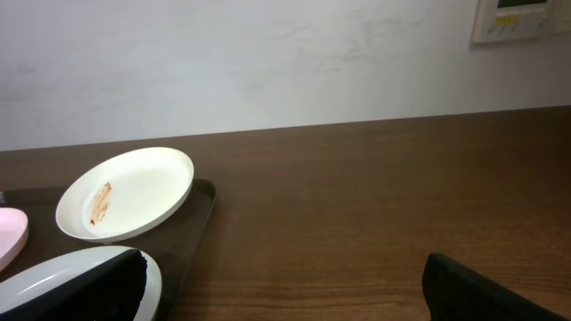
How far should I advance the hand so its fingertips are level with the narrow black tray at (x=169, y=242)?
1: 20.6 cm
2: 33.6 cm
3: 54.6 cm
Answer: 1
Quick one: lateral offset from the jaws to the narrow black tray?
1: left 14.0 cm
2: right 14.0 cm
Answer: 1
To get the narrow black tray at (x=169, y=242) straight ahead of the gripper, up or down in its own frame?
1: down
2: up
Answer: 1
